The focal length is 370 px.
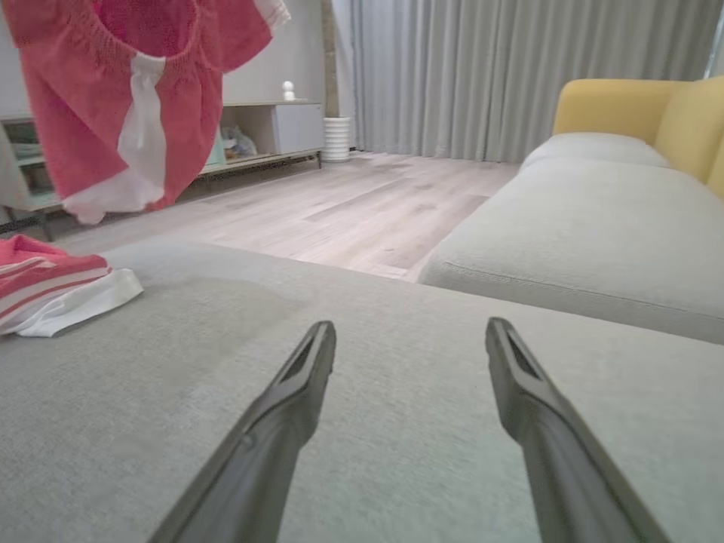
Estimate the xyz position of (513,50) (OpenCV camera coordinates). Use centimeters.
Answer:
(125.4, -183.4, 307.8)

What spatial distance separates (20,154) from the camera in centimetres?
166.8

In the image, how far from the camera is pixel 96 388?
255mm

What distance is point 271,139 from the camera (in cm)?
271.8

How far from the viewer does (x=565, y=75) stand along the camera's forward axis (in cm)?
294.0

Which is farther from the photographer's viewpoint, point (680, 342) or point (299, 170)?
point (299, 170)

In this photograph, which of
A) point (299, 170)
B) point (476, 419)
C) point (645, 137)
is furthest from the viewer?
point (299, 170)

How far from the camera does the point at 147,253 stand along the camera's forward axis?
0.504 meters

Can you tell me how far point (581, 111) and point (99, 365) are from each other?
279.1 centimetres

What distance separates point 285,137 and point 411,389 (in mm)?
2776

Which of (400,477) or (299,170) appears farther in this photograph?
(299,170)

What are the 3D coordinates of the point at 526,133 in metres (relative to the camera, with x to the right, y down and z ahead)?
(1.448, -1.220, 3.234)

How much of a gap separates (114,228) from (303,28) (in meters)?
2.306

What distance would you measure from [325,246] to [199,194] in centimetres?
125.7

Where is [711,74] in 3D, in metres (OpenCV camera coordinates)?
(2.363, -1.358, 2.290)

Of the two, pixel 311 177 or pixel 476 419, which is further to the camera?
pixel 311 177

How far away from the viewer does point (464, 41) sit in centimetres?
324.4

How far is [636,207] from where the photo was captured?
660mm

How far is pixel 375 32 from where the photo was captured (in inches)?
142.38

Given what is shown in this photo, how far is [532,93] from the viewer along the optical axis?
3107mm

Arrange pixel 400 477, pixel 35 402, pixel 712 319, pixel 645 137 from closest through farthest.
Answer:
pixel 400 477 → pixel 35 402 → pixel 712 319 → pixel 645 137

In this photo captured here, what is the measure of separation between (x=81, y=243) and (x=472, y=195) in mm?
1987

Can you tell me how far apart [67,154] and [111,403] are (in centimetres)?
25.0
